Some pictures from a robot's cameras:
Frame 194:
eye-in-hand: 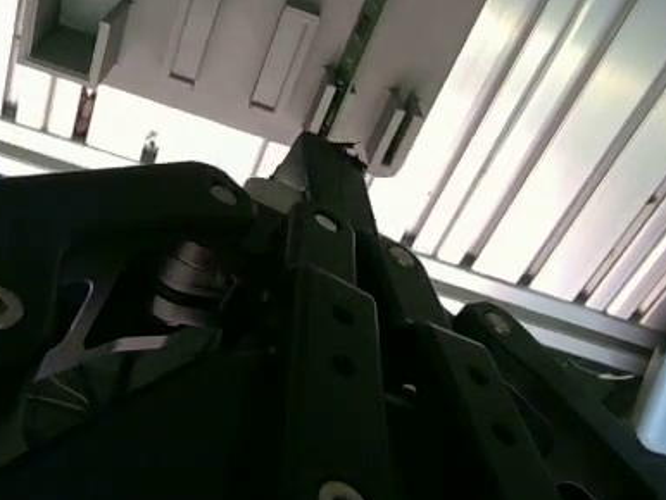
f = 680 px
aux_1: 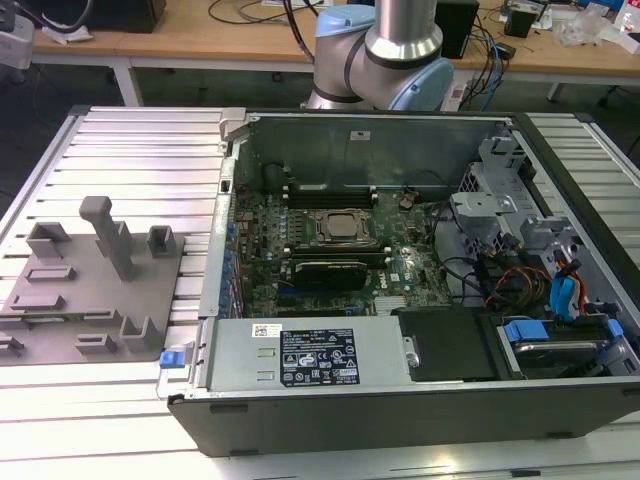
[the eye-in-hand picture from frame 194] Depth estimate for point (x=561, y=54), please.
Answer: 35.1 cm.
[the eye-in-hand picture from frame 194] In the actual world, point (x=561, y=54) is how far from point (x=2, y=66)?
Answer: 29.0 cm.
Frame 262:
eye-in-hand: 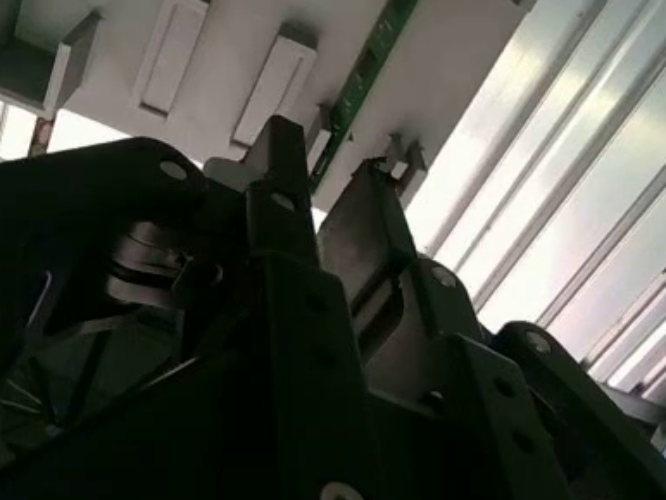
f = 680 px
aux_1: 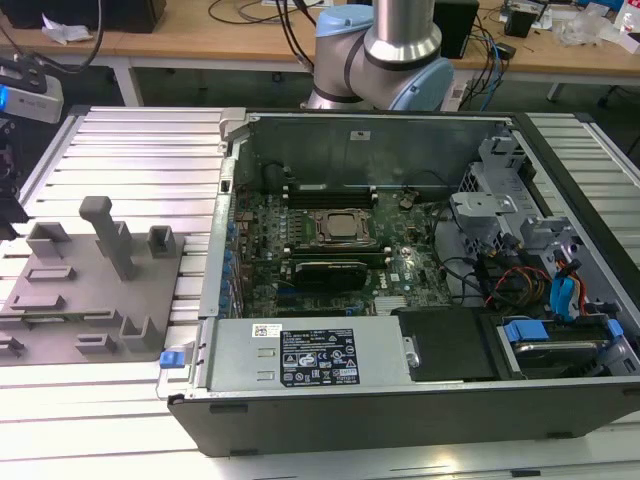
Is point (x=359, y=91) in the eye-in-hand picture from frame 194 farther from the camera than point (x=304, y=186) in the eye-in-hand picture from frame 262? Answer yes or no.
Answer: Yes.
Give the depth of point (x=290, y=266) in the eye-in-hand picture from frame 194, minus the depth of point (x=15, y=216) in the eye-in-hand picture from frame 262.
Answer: 2.1 cm.
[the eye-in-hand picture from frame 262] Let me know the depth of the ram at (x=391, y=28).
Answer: 26.9 cm.
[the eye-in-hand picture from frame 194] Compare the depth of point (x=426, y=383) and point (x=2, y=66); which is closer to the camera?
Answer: Point (x=426, y=383).
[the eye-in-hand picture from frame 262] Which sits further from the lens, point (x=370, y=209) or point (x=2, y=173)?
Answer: Point (x=370, y=209).
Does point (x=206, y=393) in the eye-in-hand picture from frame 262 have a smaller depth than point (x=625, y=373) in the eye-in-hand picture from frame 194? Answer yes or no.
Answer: Yes.
